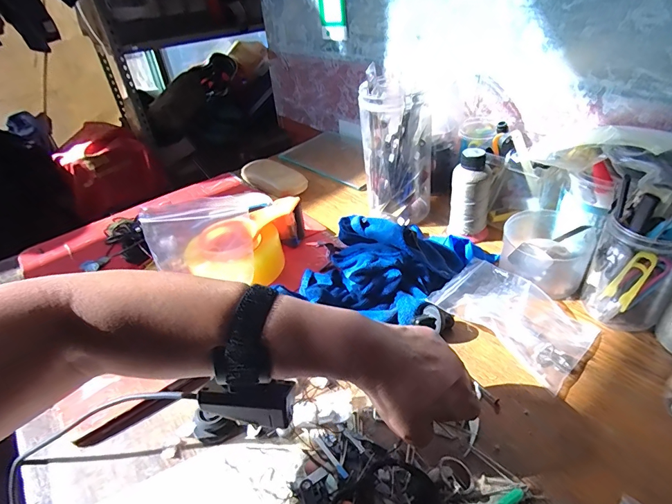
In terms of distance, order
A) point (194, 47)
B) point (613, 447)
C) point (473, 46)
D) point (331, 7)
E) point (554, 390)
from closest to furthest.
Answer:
point (613, 447) < point (554, 390) < point (473, 46) < point (331, 7) < point (194, 47)

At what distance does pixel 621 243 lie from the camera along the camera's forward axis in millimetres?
378

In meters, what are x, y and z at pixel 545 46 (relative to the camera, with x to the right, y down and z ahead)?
(0.275, -0.269, 0.514)

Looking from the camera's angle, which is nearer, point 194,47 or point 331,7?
point 331,7

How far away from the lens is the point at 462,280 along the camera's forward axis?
1.505 ft

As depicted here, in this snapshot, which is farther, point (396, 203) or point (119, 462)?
point (396, 203)

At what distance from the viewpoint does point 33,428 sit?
1.236 feet

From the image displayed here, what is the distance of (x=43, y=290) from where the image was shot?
0.773ft

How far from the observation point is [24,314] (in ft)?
0.732

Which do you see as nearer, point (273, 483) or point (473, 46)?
point (273, 483)

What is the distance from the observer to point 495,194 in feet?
1.789

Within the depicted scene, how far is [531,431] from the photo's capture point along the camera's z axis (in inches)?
13.37

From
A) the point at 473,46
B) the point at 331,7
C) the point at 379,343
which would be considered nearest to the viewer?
the point at 379,343

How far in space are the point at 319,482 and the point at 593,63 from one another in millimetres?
557

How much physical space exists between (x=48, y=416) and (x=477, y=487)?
398 mm

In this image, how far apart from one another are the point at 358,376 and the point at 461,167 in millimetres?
337

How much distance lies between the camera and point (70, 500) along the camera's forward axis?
0.321 m

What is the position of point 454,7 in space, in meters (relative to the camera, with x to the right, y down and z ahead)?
(0.177, -0.365, 0.585)

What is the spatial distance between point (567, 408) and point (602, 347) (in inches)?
3.53

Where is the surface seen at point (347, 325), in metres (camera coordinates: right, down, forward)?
(0.008, 0.053, 0.281)

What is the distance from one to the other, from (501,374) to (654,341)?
16.4 centimetres

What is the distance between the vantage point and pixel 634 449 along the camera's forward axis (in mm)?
317

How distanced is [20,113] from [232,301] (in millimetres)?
1716
